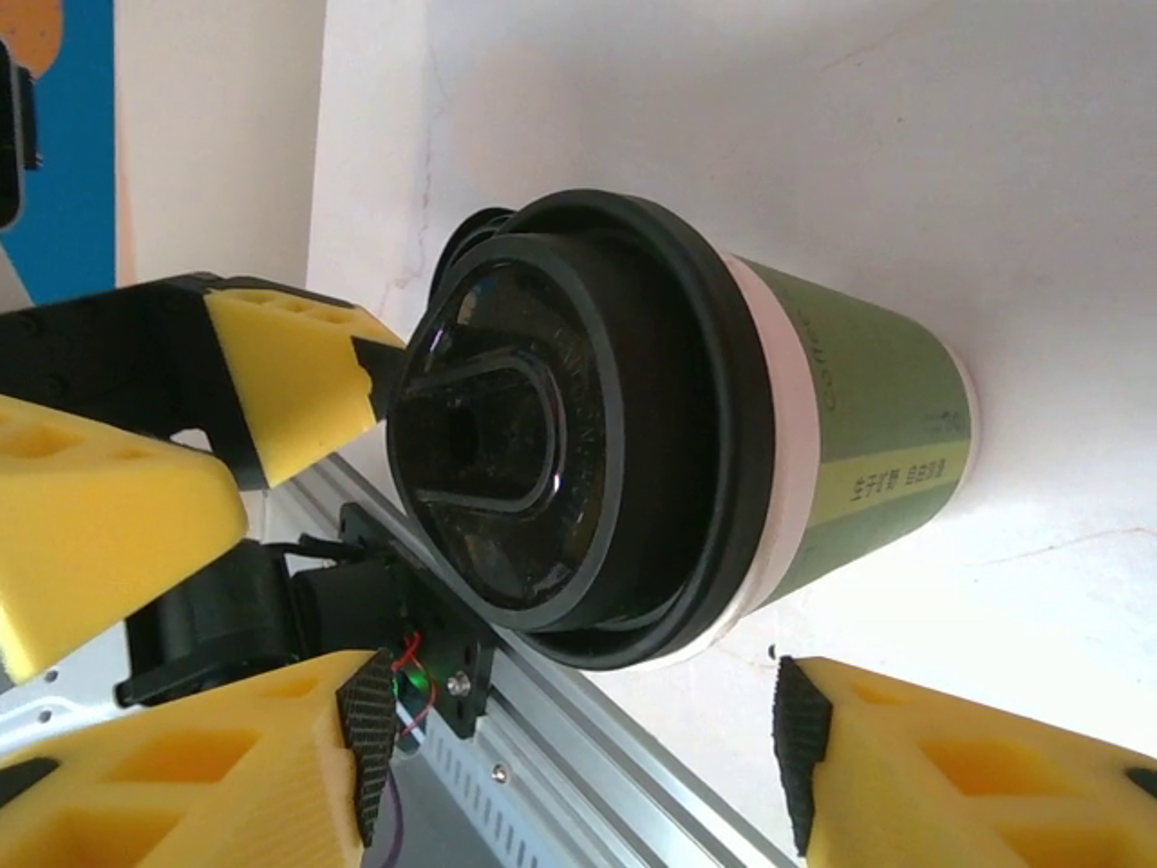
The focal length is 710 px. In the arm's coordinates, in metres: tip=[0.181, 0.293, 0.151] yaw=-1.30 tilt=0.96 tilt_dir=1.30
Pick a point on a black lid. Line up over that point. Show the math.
Black lid: pixel (584, 396)
Going straight down, the gripper lands at: (731, 642)
Gap right in the image ≈ -0.014 m
Gap up in the image ≈ 0.038 m
Image right, in the arm's axes = (cos(yaw), sin(yaw)) = (cos(-1.30), sin(-1.30)) = (0.267, -0.964)
Image up, in the arm's axes = (-sin(yaw), cos(yaw)) = (0.964, 0.267)
Move = gap right · image right + gap up · image up = -0.014 · (0.267, -0.964) + 0.038 · (0.964, 0.267) = (0.033, 0.024) m
Target = tip + move = (0.181, 0.293) + (0.033, 0.024) = (0.214, 0.317) m
Distance to move = √(0.033² + 0.024²) = 0.041 m
Lined up already (within 0.02 m)? 0.041 ≥ 0.02, so no
